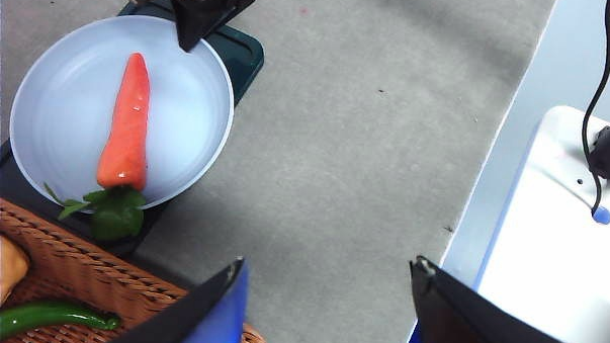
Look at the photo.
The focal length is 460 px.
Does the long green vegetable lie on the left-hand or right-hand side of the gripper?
left

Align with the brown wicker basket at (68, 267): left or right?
left

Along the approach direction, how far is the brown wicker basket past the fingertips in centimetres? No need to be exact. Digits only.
19

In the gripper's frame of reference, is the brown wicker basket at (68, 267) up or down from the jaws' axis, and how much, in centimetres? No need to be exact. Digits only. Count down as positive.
11

